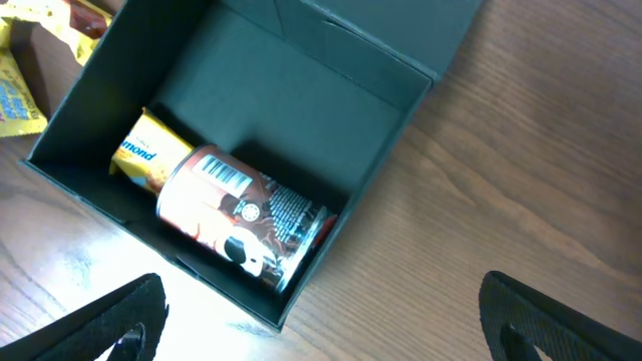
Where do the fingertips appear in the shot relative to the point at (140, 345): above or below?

In the shot, the fingertips are above the point at (140, 345).

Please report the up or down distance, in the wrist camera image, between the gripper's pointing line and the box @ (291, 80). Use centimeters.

Shift 3.2 centimetres up to line up.

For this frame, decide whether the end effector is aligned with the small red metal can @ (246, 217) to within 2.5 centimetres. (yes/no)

No

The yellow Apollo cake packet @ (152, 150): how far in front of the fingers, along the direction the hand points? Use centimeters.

Still 16.5 centimetres.

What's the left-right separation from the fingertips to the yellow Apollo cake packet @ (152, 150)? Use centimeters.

It comes to 12.9 centimetres to the left.

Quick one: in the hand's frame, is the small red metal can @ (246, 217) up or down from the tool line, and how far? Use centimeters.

Go 3.8 centimetres down.

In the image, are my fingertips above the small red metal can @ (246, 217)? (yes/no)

No.

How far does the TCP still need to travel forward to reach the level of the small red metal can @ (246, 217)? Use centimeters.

Close to 10.8 centimetres.

